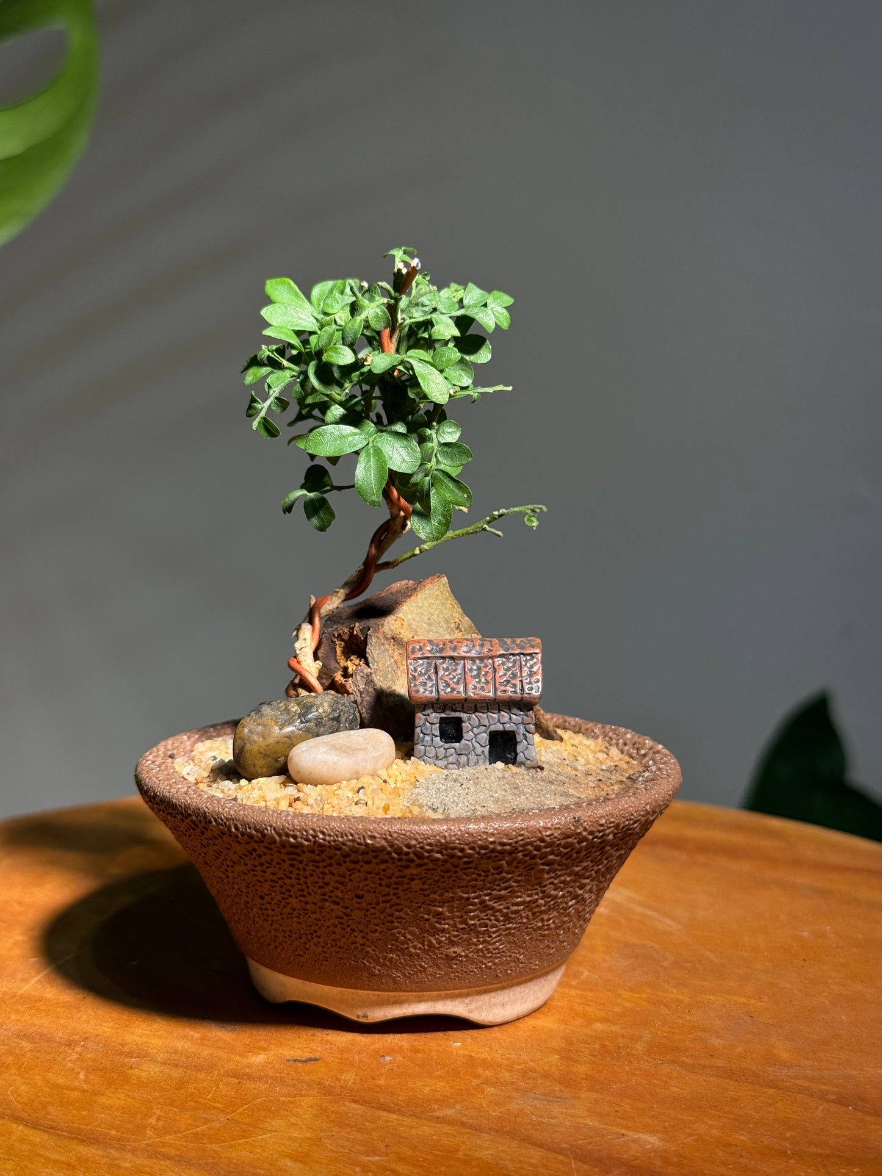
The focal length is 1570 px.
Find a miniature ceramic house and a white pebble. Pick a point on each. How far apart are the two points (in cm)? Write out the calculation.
Miniature ceramic house: at (475, 700), depth ≈ 43.8 cm
White pebble: at (341, 757), depth ≈ 42.6 cm
Gap in the image plane ≈ 3.9 cm
Depth gap = 43.8 - 42.6 = 1.2 cm
Straight-line distance = sqrt(gap in the image plane^2 + depth gap^2) = sqrt(3.9^2 + 1.2^2) = 4.1 cm
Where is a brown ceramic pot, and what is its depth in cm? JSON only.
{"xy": [408, 889], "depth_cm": 39.9}
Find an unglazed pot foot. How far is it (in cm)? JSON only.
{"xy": [413, 1002], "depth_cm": 42.1}
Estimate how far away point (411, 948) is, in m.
0.41
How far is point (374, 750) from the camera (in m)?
0.43
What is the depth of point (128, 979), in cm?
45.1
